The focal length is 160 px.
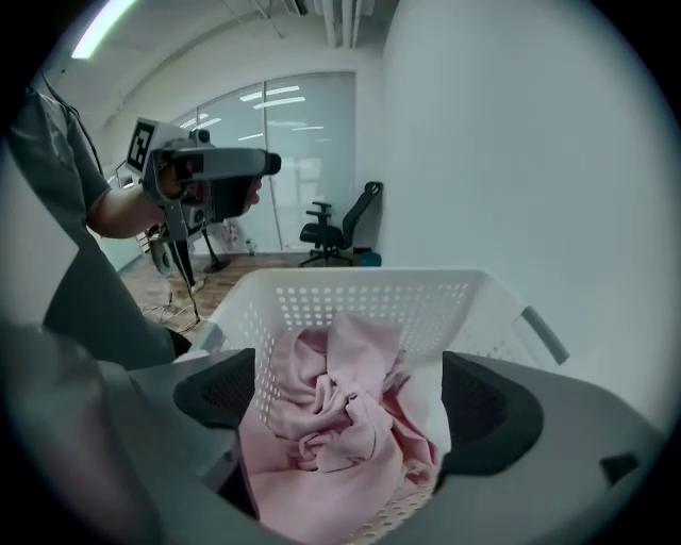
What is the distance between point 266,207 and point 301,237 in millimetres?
774

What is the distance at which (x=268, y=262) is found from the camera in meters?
2.156

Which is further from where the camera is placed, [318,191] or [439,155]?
[318,191]

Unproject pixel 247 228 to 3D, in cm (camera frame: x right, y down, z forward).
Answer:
(-141.1, -64.8, 217.0)

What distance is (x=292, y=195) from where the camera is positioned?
6.315ft

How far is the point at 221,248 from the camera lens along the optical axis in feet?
7.635

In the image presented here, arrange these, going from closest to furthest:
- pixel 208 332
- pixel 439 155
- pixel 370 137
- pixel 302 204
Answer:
1. pixel 208 332
2. pixel 439 155
3. pixel 370 137
4. pixel 302 204

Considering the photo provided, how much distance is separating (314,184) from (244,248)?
1506mm

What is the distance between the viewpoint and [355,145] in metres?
1.539

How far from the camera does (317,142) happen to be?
1.562 meters

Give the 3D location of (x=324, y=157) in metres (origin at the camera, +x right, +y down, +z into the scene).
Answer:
(-0.207, -1.353, 1.659)

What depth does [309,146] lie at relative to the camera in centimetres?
159.1

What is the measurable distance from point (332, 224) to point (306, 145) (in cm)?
103.5

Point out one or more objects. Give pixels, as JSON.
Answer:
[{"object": "pink laundry", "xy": [331, 425]}]

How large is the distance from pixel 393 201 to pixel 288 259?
62.47 inches

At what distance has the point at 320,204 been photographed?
1.915 meters

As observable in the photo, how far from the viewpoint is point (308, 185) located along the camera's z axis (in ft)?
6.081

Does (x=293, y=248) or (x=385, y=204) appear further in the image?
(x=293, y=248)
